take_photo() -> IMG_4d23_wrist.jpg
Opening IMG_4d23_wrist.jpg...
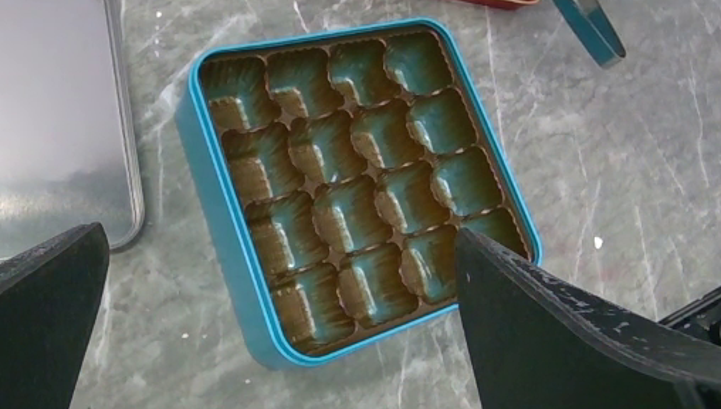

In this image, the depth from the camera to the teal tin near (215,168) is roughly 32.8 cm.
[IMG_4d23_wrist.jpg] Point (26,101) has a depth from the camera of 34.0 cm.
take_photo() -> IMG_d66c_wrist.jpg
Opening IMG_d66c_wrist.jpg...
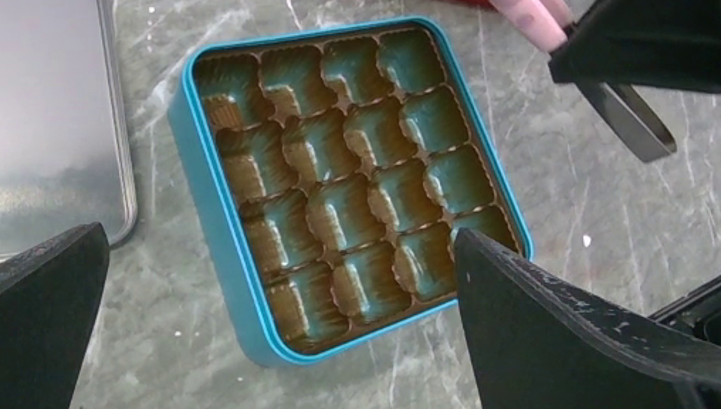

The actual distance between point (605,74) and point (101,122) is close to 27.6 cm.
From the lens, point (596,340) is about 8.5 cm away.
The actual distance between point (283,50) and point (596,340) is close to 31.3 cm.
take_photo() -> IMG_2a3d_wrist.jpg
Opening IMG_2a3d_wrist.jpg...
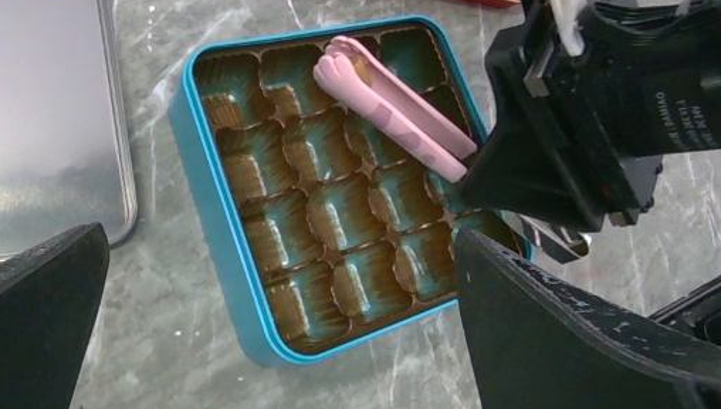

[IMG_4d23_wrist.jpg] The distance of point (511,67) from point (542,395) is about 44.8 cm.
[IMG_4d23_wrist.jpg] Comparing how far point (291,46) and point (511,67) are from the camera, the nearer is point (291,46).
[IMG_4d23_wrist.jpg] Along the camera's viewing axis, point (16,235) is 32.0 cm out.
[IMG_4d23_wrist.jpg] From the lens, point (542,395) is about 9.9 cm away.
